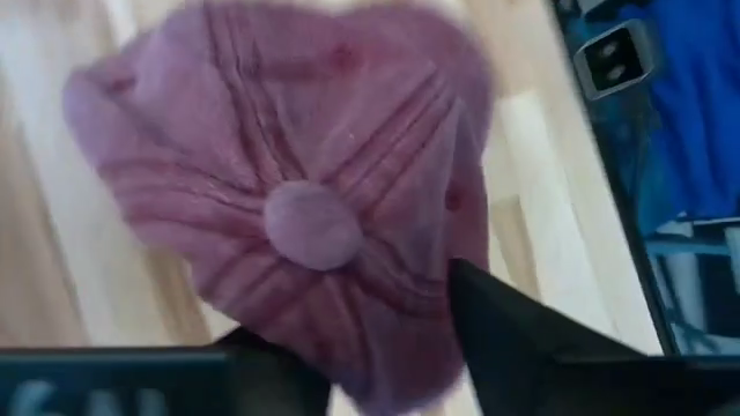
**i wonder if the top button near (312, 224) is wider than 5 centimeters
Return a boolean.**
false

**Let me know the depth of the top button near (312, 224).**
87 millimeters

